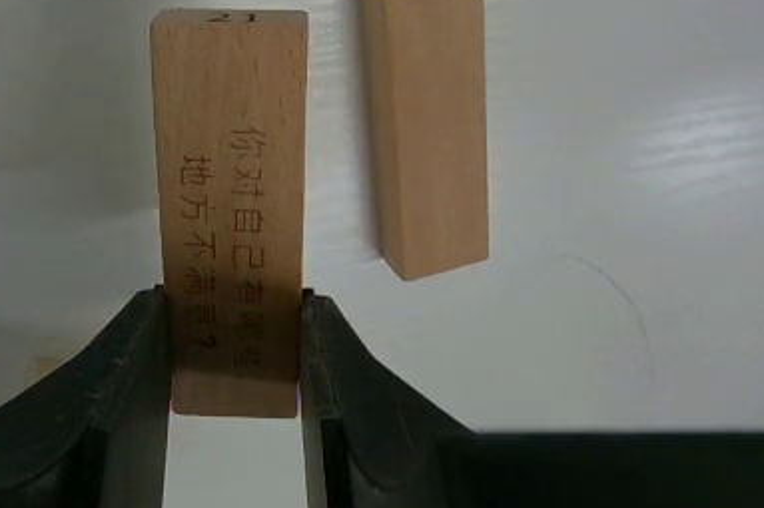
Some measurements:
- Teleop here, how wide is the long tan block at pixel (230, 68) so I can set the jaws?
- The physical width of the long tan block at pixel (230, 68) comes out to 0.9 in.
- The long tan block at pixel (230, 68) — depth?
- The z-distance from the camera to the long tan block at pixel (230, 68) is 4.8 in.
